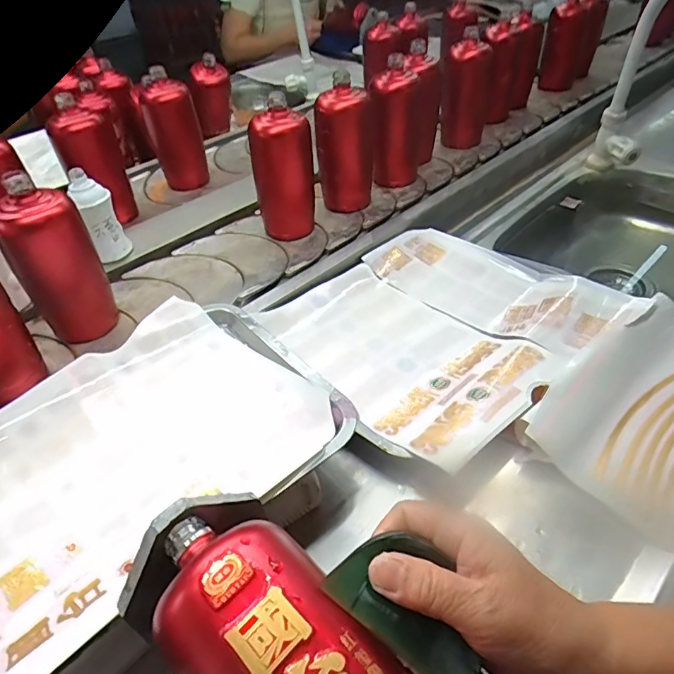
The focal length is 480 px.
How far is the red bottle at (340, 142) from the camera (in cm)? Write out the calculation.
Opposite edges: (340, 71), (346, 213)
Actual span ≈ 22.0 cm
Span in the image = sqrt((346 - 340)^2 + (213 - 71)^2) = 142 px
Distance = focal length * actual span / span in the image = 480 * 22.0 / 142 = 74.4 cm
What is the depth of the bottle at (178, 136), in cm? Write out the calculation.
Opposite edges: (155, 65), (191, 190)
Actual span ≈ 22.8 cm
Span in the image = sqrt((191 - 155)^2 + (190 - 65)^2) = 130 px
Distance = focal length * actual span / span in the image = 480 * 22.8 / 130 = 84.2 cm
